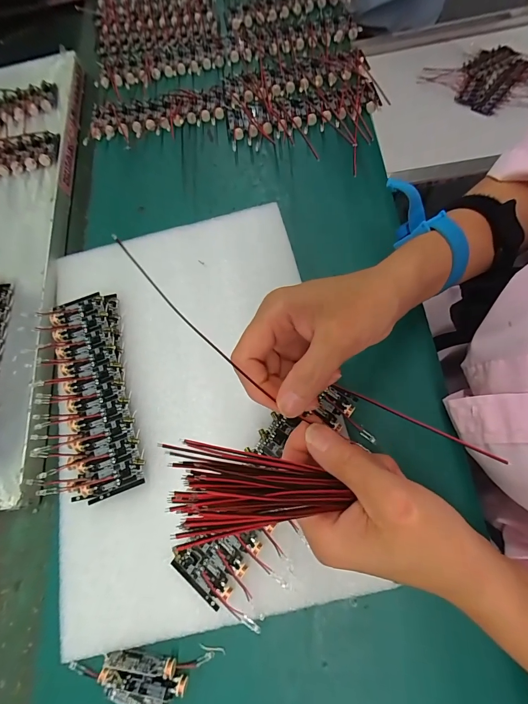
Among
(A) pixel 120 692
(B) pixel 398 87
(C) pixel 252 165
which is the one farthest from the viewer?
(B) pixel 398 87

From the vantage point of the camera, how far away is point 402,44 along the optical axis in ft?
2.496

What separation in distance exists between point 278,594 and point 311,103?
45.5 cm

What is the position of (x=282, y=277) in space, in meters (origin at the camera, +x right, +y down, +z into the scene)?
(0.016, -0.065, 0.291)

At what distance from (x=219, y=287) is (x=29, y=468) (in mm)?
202

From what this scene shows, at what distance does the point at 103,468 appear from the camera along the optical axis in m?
0.239

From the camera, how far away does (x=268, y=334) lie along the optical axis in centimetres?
17.0

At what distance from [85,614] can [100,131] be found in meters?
0.456

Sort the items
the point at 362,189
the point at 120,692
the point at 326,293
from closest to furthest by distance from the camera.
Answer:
the point at 326,293
the point at 120,692
the point at 362,189

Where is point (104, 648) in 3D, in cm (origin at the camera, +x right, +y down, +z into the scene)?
(-10.3, 19.1, 21.3)

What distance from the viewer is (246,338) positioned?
173 millimetres

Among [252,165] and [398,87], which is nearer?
[252,165]

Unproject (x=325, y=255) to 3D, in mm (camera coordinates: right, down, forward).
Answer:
(56, -88, 305)

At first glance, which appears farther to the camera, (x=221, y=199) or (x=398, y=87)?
(x=398, y=87)

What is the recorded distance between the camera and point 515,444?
18.6 centimetres

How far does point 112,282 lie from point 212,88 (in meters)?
0.267

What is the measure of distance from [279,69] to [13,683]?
0.603 meters

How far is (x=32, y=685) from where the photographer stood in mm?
218

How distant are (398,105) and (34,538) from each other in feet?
3.097

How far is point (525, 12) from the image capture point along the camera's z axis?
0.738 metres

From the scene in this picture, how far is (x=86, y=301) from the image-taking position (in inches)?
11.19

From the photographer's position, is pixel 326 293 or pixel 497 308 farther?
pixel 497 308

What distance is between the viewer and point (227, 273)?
0.297m
